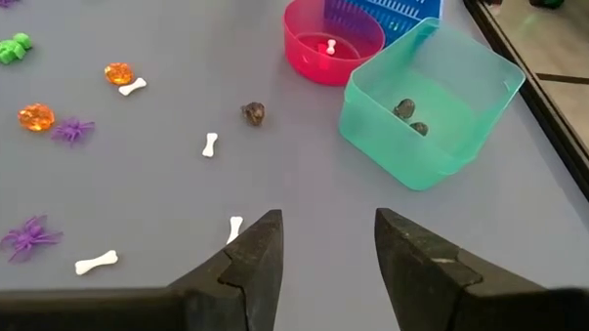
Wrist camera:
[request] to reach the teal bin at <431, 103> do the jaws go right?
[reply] yep
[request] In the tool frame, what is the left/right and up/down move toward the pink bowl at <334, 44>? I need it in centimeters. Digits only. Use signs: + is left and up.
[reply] -3.5, 7.0
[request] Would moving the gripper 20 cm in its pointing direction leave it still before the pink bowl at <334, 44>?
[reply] yep
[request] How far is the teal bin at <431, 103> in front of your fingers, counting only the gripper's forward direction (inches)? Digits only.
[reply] 11.6
